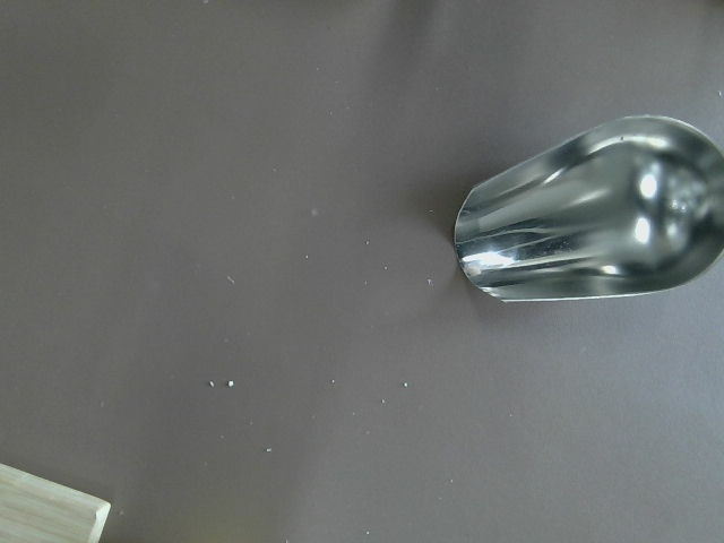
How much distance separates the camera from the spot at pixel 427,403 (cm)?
About 30.9 centimetres from the camera.
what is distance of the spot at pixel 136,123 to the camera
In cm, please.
About 31.6 centimetres from the camera.
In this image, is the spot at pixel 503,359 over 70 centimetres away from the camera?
No.
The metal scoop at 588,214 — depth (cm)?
It's about 29.3 centimetres away.
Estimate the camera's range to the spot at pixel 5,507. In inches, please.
Looks like 11.6 inches.
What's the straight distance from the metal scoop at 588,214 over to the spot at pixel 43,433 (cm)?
33.4 centimetres
